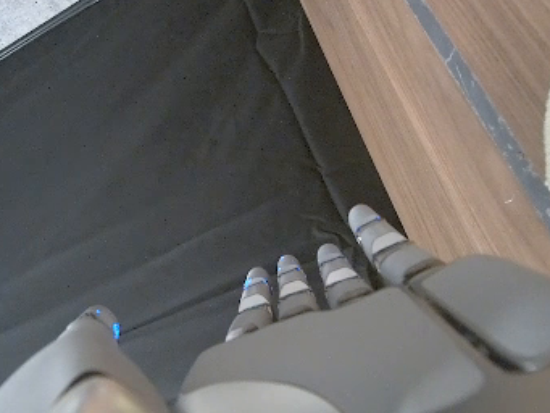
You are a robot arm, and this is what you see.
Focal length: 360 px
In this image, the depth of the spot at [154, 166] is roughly 23.5 in.
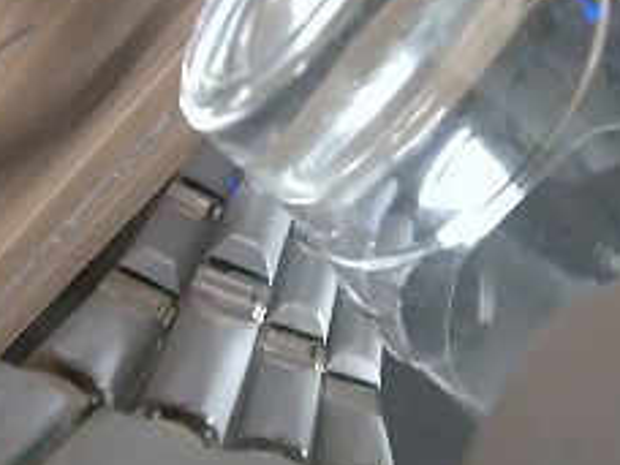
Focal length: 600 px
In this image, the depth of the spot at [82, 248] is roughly 16.8 in.
